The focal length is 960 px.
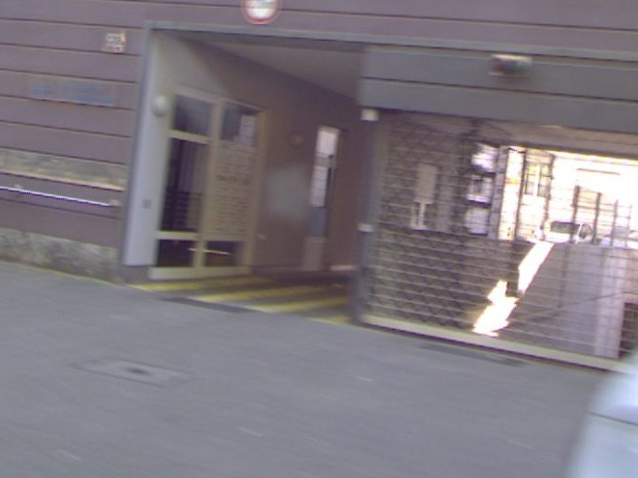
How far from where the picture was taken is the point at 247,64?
43.6 ft

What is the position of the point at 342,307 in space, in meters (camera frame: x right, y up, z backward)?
(0.31, -0.82, -12.02)

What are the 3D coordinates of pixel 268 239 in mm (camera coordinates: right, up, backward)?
(-735, -8, -14500)

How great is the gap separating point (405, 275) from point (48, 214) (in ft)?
14.5

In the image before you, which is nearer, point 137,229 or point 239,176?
point 137,229

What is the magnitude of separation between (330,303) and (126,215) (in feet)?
9.00

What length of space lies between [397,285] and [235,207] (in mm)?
3610

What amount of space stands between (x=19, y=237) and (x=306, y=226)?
4.77 meters

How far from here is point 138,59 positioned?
11.5 meters

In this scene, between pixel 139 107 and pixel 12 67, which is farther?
pixel 12 67

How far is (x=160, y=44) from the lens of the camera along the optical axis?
37.9 feet

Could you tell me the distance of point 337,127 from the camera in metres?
16.0

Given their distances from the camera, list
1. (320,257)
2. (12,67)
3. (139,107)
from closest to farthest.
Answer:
(139,107) < (12,67) < (320,257)

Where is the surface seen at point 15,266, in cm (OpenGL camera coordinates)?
(-372, -32, -1219)

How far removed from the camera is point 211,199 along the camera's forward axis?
519 inches

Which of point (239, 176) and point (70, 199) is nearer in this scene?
point (70, 199)

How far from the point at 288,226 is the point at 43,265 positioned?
13.7 feet

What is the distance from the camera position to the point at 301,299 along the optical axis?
483 inches

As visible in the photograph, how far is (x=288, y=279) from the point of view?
47.6 ft

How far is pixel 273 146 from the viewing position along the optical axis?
46.7ft

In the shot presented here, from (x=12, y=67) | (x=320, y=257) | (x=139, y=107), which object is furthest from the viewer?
(x=320, y=257)

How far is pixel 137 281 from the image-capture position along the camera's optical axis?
1186 centimetres

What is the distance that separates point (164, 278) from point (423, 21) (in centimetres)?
484
